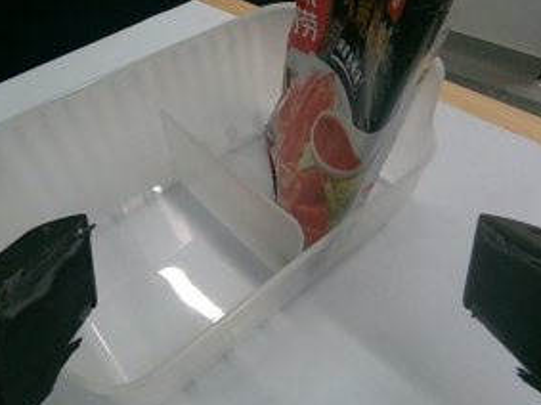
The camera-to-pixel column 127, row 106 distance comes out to 0.247m.
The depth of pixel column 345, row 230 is 0.211m.
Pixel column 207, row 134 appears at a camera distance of 0.298m.
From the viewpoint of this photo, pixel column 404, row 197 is 0.254m away.
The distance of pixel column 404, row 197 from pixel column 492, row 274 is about 0.174m.
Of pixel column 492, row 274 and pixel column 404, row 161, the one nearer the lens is pixel column 492, row 274.
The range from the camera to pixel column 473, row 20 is 1.498m.
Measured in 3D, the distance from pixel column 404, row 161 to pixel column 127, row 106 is 0.175m.
